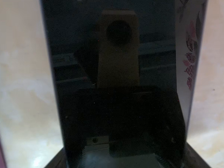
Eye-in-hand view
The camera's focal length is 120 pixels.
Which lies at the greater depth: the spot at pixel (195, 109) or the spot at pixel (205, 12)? The spot at pixel (195, 109)
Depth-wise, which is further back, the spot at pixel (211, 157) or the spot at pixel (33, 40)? The spot at pixel (211, 157)
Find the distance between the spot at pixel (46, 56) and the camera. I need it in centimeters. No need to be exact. 7 cm
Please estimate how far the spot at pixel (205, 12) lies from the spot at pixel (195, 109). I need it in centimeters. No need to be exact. 6 cm
